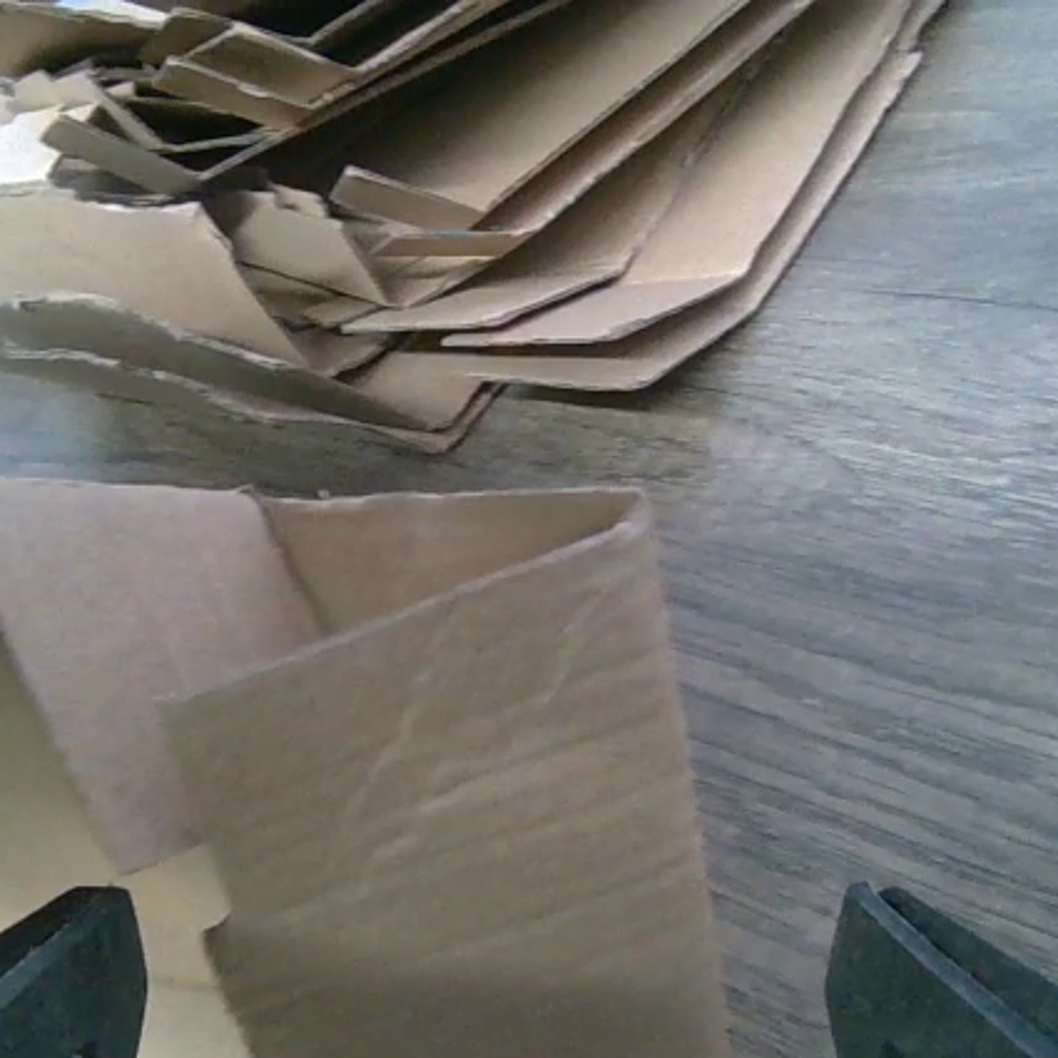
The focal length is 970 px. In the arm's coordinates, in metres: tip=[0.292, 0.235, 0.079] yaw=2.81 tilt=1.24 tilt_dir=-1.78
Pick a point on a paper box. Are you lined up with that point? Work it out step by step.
Paper box: pixel (364, 735)
Where the gripper would land if it went straight down: (484, 948)
Offset right in the image: about -0.001 m
Offset up in the image: about 0.007 m
Image right, in the arm's axes = (cos(yaw), sin(yaw)) = (cos(2.81), sin(2.81)) = (-0.946, 0.326)
Image up, in the arm's axes = (-sin(yaw), cos(yaw)) = (-0.326, -0.946)
Move = offset right * image right + offset up * image up = -0.001 * (-0.946, 0.326) + 0.007 * (-0.326, -0.946) = (-0.001, -0.007) m
New position = tip + move = (0.292, 0.235) + (-0.001, -0.007) = (0.291, 0.228) m
Length of the move = sqrt((-0.001)^2 + (-0.007)^2) = 0.007 m
Lined up (within 0.02 m)? 0.007 < 0.02, so yes
